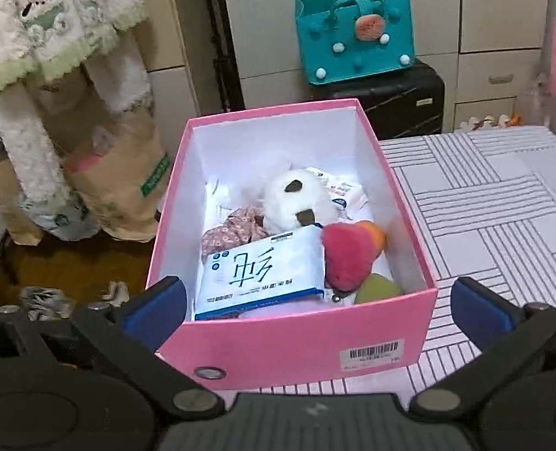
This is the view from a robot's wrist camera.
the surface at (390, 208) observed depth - 373 mm
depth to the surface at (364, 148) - 445 mm
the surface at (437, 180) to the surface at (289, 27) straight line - 779 mm
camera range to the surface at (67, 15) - 775 mm
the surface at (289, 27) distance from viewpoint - 1077 mm
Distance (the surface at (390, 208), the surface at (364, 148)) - 100 mm
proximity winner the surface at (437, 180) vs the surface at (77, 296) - the surface at (437, 180)
